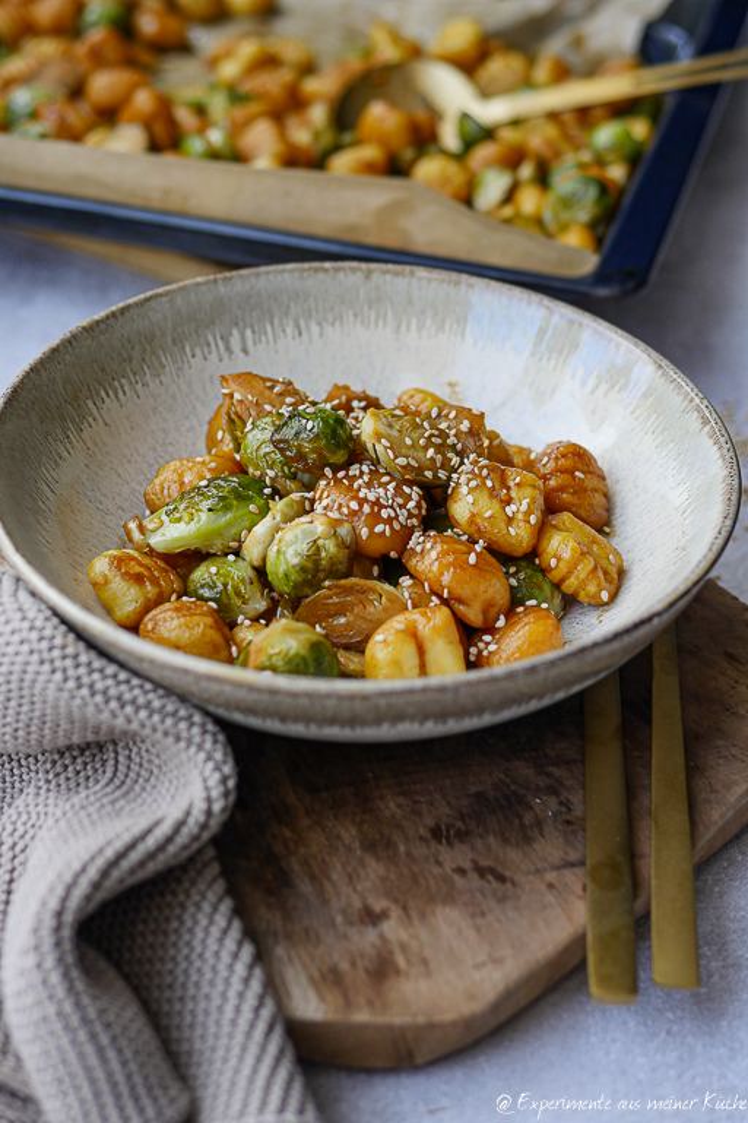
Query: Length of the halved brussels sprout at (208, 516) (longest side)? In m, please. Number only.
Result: 0.038
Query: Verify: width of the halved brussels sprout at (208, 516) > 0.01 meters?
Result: yes
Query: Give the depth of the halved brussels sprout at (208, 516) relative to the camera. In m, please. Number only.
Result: 0.416
